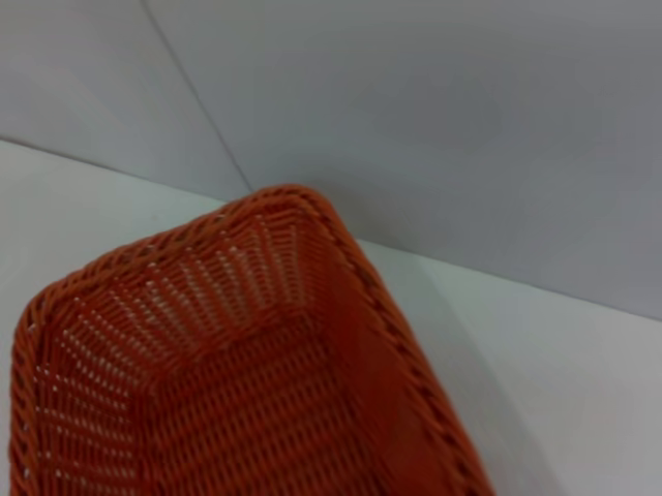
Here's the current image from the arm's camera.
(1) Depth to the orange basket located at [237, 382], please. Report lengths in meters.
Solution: Estimated at 0.422 m.
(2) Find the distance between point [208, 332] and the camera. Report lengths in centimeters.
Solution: That's 44.1 cm.
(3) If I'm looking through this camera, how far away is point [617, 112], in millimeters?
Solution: Looks like 243 mm.
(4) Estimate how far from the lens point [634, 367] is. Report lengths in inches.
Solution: It's about 14.3 in away.
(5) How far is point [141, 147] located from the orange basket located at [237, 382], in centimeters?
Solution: Estimated: 21.9 cm.
